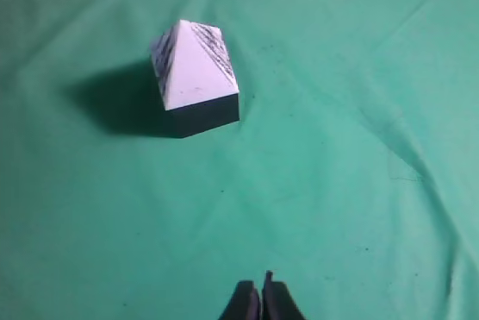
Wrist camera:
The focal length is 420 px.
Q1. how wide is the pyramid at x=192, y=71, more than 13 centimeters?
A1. No

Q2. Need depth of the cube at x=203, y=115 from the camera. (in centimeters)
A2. 35.5 centimeters

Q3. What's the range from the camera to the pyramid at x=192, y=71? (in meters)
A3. 0.314 meters

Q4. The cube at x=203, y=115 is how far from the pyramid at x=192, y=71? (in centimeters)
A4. 4.9 centimeters

